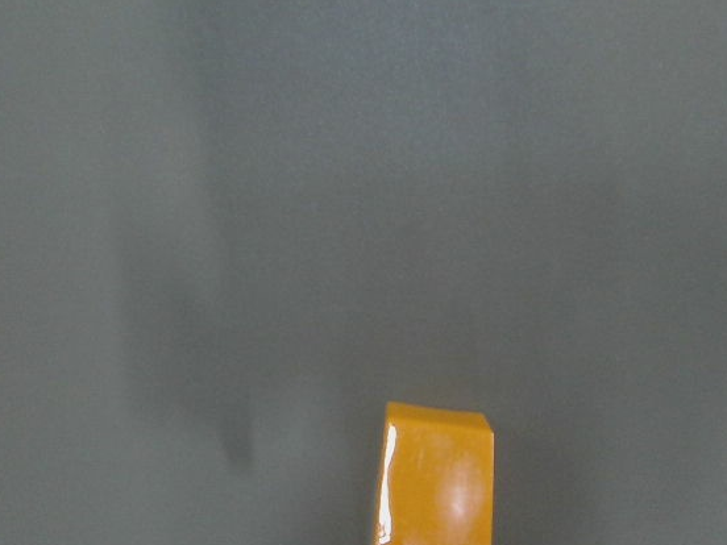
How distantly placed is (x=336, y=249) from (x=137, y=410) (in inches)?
3.29

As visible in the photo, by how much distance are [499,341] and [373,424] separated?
48mm

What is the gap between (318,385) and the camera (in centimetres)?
19.7

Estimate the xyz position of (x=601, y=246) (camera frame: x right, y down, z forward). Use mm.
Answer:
(75, -8, 191)

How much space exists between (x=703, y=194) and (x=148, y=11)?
18.6cm

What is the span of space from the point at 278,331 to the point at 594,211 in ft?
0.352

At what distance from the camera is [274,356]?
0.648 ft

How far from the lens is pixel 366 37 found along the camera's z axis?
0.631ft

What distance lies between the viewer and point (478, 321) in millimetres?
194

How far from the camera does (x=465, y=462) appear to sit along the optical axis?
0.559 ft

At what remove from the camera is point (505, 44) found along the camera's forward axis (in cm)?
19.0

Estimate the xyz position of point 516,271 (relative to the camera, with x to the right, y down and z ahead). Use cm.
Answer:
(4.9, 0.0, 19.3)

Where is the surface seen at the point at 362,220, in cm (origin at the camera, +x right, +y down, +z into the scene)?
(0.0, -1.7, 19.5)

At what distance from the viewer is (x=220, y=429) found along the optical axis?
0.199m

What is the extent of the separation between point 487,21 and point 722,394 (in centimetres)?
13.8

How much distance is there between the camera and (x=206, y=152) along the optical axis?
19.6 centimetres

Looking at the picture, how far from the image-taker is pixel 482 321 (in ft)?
0.636

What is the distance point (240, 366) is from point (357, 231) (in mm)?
58
